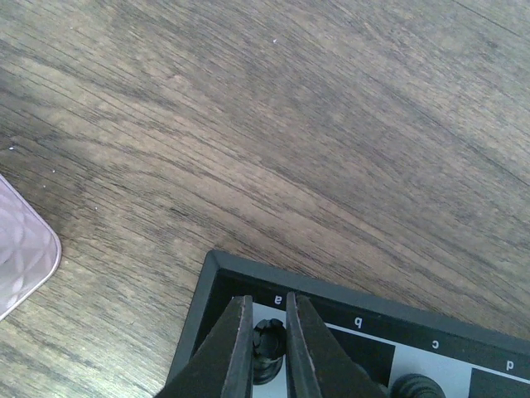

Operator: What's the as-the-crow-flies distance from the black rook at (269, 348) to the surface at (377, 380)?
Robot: ~4.3 centimeters
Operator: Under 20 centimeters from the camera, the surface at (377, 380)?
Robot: Yes
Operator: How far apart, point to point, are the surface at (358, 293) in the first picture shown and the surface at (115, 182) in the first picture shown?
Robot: ~10.8 centimeters
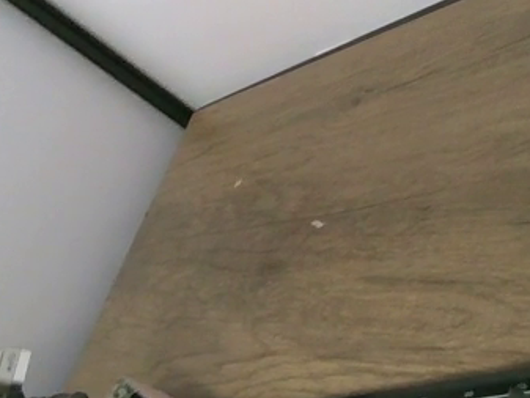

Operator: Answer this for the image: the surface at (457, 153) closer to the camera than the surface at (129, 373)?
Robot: Yes
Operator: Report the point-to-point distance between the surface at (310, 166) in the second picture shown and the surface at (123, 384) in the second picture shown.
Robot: ~28.3 centimeters
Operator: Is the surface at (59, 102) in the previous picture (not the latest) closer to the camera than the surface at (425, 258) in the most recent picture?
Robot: Yes
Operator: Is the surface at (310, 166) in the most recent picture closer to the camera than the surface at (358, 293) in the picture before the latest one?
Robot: No
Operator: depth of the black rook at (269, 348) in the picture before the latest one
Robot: ~11.2 centimeters
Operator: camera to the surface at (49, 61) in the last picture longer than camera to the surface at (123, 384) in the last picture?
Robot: Yes
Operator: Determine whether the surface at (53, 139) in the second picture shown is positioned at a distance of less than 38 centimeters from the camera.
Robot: No
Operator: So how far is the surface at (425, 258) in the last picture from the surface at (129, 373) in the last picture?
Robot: ~38.4 centimeters
